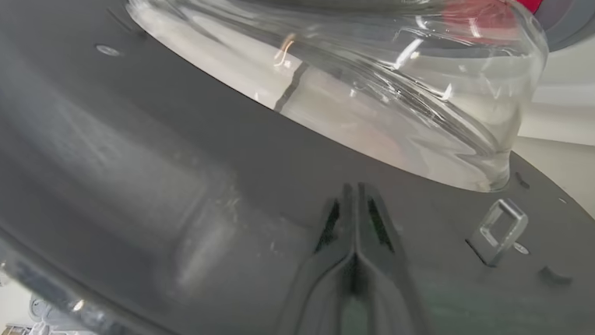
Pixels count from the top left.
The camera sees the surface at [559, 132] at a depth of 50.7 cm.
The distance from the camera to the surface at [569, 178] is 55.7 cm.
The surface at [566, 118] is at a depth of 43.6 cm.
